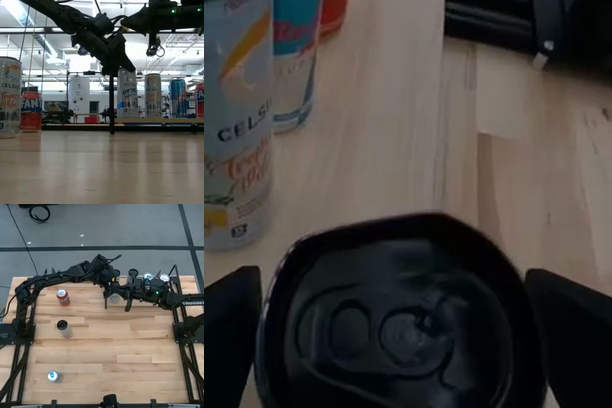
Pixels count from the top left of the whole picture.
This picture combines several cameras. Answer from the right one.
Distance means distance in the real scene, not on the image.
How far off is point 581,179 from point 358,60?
0.677 ft

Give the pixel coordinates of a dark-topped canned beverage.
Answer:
(396, 337)

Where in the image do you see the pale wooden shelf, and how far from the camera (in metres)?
(375,140), 0.308 metres

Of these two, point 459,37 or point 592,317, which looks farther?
point 459,37

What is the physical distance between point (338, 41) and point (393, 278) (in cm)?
29.0

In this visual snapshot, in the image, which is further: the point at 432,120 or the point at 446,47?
the point at 446,47

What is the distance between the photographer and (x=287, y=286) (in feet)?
0.308

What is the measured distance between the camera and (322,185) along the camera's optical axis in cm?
27.9

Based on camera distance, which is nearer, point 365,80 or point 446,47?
point 365,80

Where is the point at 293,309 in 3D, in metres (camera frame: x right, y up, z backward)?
(-0.024, -0.022, -0.093)

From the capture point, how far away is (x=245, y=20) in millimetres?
133

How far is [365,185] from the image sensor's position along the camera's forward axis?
28.7 centimetres

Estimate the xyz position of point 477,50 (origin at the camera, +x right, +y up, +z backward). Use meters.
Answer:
(0.066, 0.148, -0.454)

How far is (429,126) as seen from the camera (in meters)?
0.327

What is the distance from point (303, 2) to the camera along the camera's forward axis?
0.733 ft

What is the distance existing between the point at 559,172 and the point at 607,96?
0.401 feet

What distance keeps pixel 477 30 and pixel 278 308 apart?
41.7cm

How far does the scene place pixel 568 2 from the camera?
475 millimetres

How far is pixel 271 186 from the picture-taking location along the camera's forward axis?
0.758 ft
